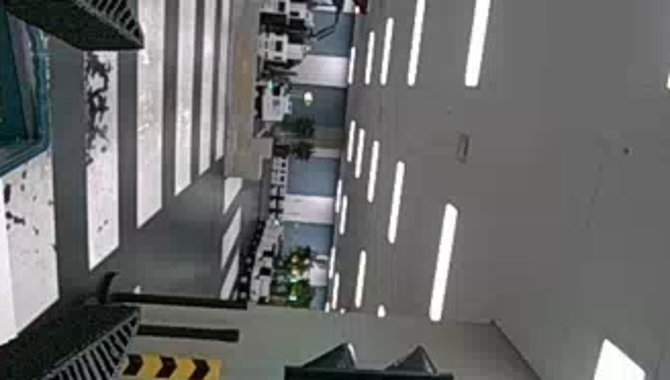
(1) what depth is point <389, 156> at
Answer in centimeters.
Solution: about 761.9 cm
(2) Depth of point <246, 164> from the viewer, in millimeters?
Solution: about 6664 mm
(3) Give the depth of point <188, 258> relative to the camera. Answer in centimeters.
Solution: about 482.3 cm
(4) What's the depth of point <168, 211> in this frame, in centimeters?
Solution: about 388.3 cm
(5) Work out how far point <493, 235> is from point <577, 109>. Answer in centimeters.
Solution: about 123.8 cm
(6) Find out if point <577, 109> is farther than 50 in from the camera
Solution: yep
